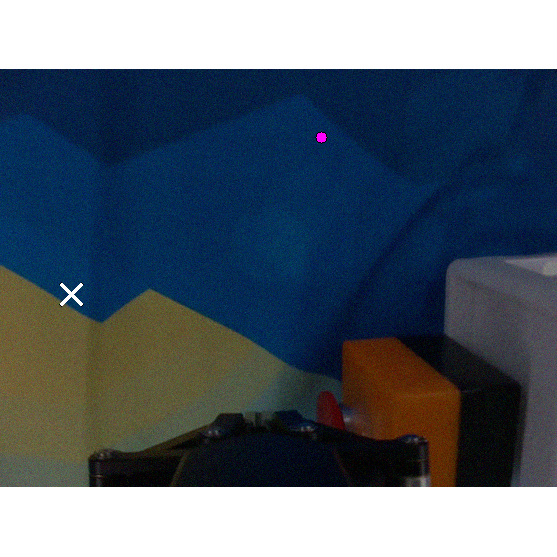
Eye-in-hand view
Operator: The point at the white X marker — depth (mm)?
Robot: 260
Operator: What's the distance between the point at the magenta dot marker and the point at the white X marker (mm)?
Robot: 153
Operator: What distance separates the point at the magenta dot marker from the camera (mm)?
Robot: 281
